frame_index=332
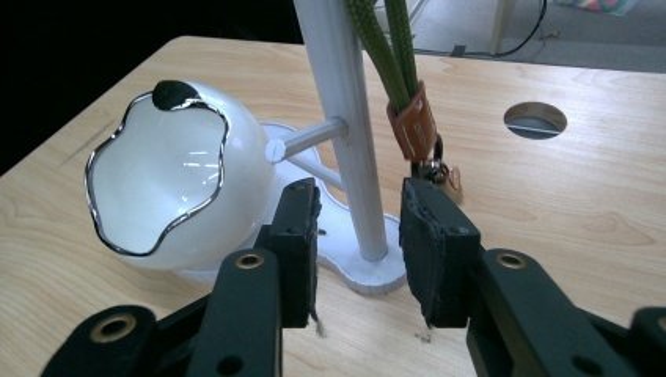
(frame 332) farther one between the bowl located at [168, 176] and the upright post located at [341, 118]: The bowl
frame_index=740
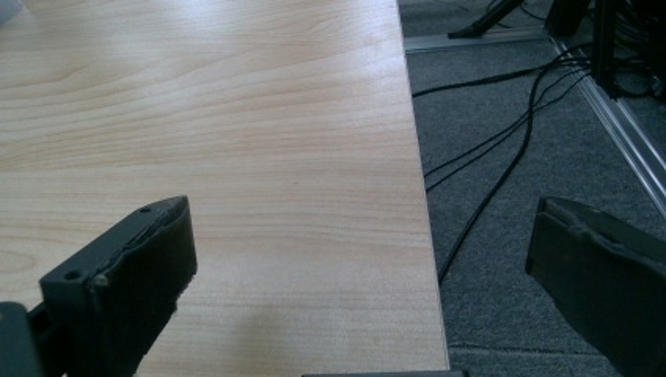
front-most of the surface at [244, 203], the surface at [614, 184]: The surface at [244, 203]
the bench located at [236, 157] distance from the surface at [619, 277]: 5.2 inches
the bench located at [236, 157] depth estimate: 5.9 inches
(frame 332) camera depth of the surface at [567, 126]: 11.3 inches
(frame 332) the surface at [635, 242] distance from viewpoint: 8.6 inches
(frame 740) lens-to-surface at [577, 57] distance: 41.0 inches
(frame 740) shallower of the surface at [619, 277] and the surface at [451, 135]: The surface at [619, 277]
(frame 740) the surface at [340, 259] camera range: 4.6 inches
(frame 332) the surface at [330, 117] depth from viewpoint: 5.5 inches
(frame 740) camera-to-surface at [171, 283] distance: 3.0 inches
